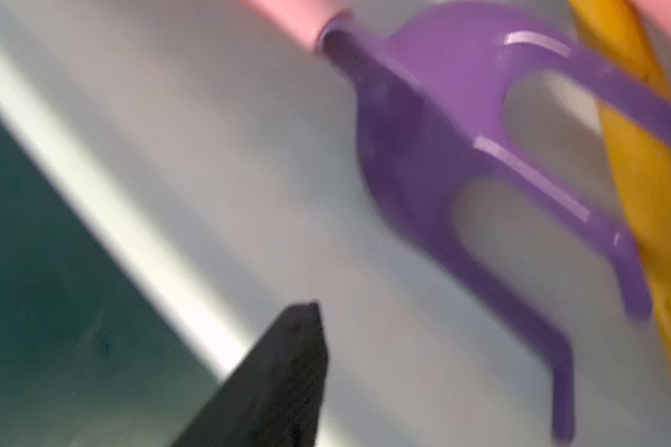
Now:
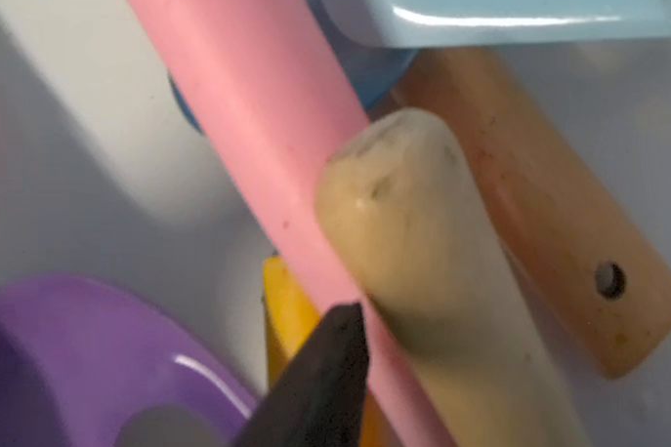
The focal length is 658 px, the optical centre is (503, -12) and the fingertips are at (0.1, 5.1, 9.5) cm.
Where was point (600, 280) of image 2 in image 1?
out of view
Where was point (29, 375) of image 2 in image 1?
[421, 86]
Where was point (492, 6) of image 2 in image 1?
out of view
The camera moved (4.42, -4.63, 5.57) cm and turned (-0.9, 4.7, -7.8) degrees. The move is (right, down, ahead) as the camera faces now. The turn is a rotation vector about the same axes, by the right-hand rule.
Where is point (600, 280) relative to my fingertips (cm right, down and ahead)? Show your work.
Same point in image 1: out of view, so can't triangulate
Depth by eye ≈ 13.0 cm
Right of the camera ≈ 1.9 cm
Down from the camera ≈ 5.4 cm
Offset = (right, down, depth) - fingertips = (1.9, 5.4, 13.0) - (0.1, 5.1, 9.5) = (1.8, 0.3, 3.5) cm
Between the fingers? no
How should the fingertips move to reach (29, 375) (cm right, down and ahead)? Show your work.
Same point in image 1: (421, 86)
Lens distortion: small
Without the rotation = (421, 86) rotated by (0.9, -4.7, 7.8) degrees = (354, 61)
Shift in x = 354 - 29 = 325 px
Pixels from centre = 354 - 503 = -149 px
Depth = (focal length · move right - pixels from centre · move ahead) / shift = (658 · 4.42 - (-149) · 5.57) / 325 = (2908.36 - (-829.93)) / 325 = 3738.29 / 325 = 11.5 cm
Right of the camera ≈ -8.3 cm
Down from the camera ≈ 6.3 cm
Offset = (right, down, depth) - fingertips = (-8.3, 6.3, 11.5) - (0.1, 5.1, 9.5) = (-8.4, 1.2, 2.0) cm
Between the fingers? no
